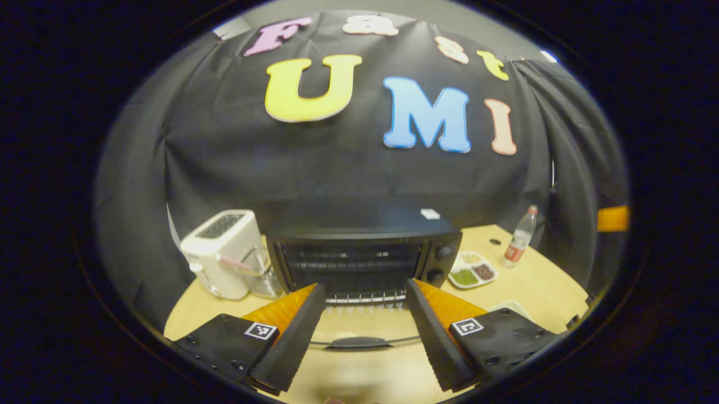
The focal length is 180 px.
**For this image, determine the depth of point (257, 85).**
Point (257, 85) lies at roughly 41.7 cm from the camera.

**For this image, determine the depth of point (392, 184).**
Point (392, 184) lies at roughly 58.6 cm from the camera.

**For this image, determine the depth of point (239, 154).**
Point (239, 154) lies at roughly 48.4 cm from the camera.

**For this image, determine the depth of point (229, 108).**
Point (229, 108) lies at roughly 42.0 cm from the camera.

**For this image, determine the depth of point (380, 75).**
Point (380, 75) lies at roughly 46.3 cm from the camera.

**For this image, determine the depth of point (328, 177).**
Point (328, 177) lies at roughly 55.5 cm from the camera.

